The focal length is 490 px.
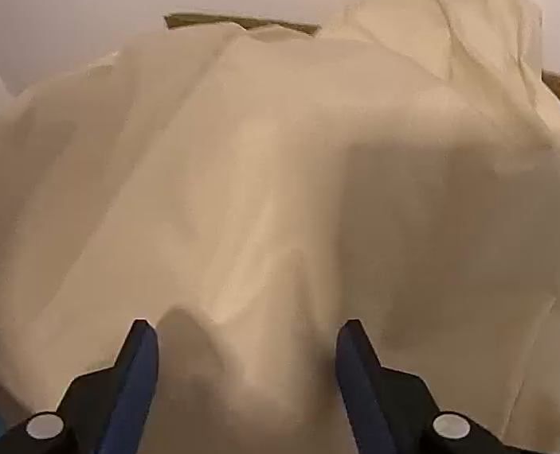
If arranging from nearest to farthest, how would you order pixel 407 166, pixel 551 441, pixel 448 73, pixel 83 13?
pixel 551 441 < pixel 407 166 < pixel 448 73 < pixel 83 13

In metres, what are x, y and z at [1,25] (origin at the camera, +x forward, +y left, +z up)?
(0.790, 0.539, 0.394)

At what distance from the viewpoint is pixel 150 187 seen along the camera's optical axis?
0.152 metres

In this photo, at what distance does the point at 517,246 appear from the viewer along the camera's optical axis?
0.128 m

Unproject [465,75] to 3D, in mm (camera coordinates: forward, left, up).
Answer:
(162, -67, 54)

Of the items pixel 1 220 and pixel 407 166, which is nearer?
pixel 407 166

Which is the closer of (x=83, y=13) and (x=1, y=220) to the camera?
(x=1, y=220)

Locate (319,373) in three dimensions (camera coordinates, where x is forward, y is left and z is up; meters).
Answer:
(0.119, -0.010, -0.036)

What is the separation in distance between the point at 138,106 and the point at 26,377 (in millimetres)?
120

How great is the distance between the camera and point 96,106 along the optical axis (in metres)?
0.215

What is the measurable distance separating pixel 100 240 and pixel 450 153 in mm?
110

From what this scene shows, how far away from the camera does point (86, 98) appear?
22.3 centimetres

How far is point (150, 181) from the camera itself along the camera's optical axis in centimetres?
15.3

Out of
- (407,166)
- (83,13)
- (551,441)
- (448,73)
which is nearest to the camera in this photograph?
(551,441)

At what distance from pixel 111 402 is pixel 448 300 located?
8.9 cm

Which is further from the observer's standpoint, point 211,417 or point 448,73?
point 448,73

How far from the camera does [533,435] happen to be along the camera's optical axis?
10.4cm

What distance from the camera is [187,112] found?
166mm

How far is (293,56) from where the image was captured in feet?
0.564

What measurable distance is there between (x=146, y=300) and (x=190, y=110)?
2.73 inches

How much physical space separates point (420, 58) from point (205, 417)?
150 mm

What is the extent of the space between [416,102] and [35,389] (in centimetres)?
14.7

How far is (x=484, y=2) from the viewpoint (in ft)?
0.606
